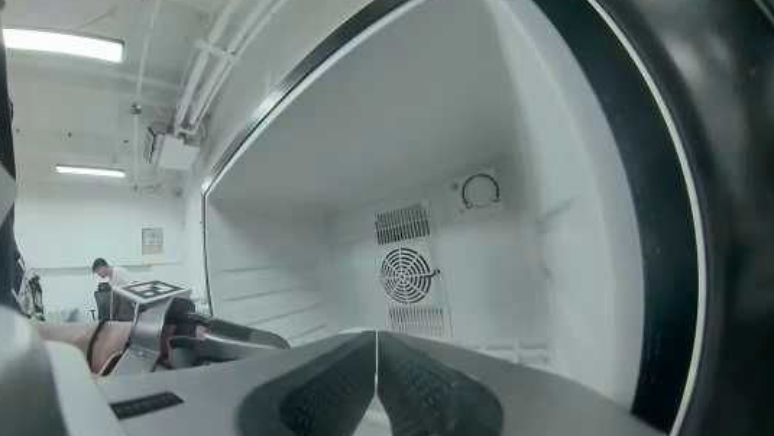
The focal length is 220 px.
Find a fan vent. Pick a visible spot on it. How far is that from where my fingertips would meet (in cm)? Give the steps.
Where the fingertips would meet: at (366, 325), depth: about 10.7 cm
Fan vent: at (410, 273), depth: about 29.4 cm
Ahead = object depth - fingertip depth = 29.4 - 10.7 = 18.7 cm
Right of the fingertips: about 4.9 cm
Down from the fingertips: about 1.6 cm
Straight-line distance = sqrt(ahead^2 + right^2 + down^2) = sqrt(18.7^2 + 4.9^2 + 1.6^2) = 19.4 cm
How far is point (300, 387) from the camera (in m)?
0.058
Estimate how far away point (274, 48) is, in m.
1.585
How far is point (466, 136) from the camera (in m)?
0.194
